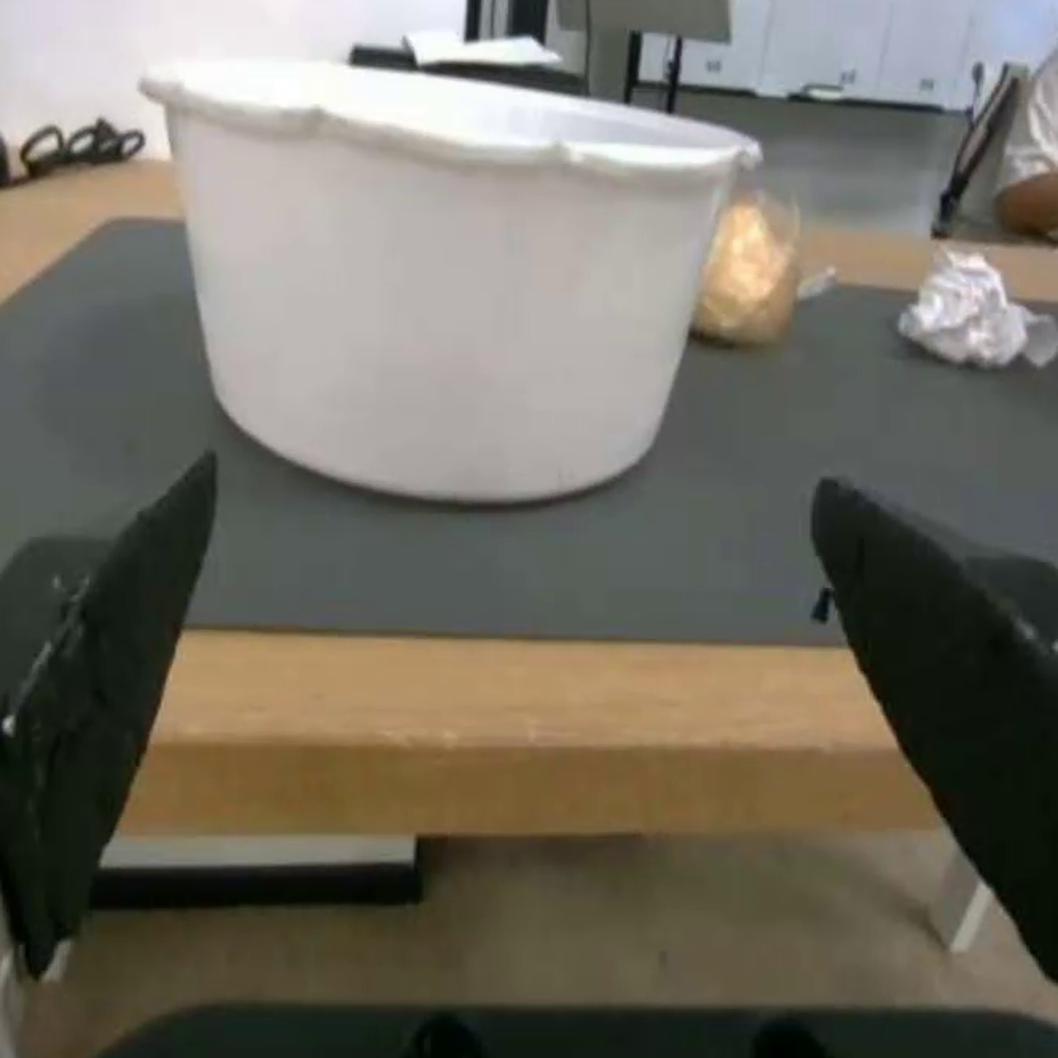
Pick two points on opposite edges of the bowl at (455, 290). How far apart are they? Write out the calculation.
True size ≈ 18.7 cm
Edges: (189, 247), (689, 329)
Size in the image = √((689 - 189)² + (329 - 247)²) = 507 px
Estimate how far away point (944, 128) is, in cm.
301.7
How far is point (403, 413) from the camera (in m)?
0.266
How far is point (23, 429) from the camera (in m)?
0.294
